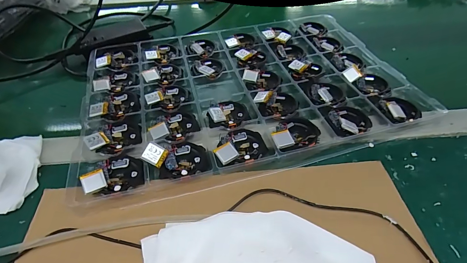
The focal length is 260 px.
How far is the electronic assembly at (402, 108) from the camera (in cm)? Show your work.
Opposite edges: (378, 103), (421, 116)
Physical size ≈ 5.9 cm
Size in the image = √((421 − 378)² + (116 − 103)²) = 45 px
Distance = focal length × physical size ÷ size in the image = 260 × 5.9 ÷ 45 = 34.1 cm
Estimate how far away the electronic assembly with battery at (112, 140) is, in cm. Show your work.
Opposite edges: (84, 142), (141, 133)
Physical size ≈ 6.9 cm
Size in the image = √((141 − 84)² + (142 − 133)²) = 58 px
Distance = focal length × physical size ÷ size in the image = 260 × 6.9 ÷ 58 = 30.9 cm
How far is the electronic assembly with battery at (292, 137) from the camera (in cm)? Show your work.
Opposite edges: (272, 139), (318, 128)
Physical size ≈ 5.7 cm
Size in the image = √((318 − 272)² + (139 − 128)²) = 47 px
Distance = focal length × physical size ÷ size in the image = 260 × 5.7 ÷ 47 = 31.5 cm
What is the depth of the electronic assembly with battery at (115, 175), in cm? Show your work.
Opposite edges: (80, 181), (143, 168)
Physical size ≈ 6.9 cm
Size in the image = √((143 − 80)² + (181 − 168)²) = 64 px
Distance = focal length × physical size ÷ size in the image = 260 × 6.9 ÷ 64 = 28.0 cm
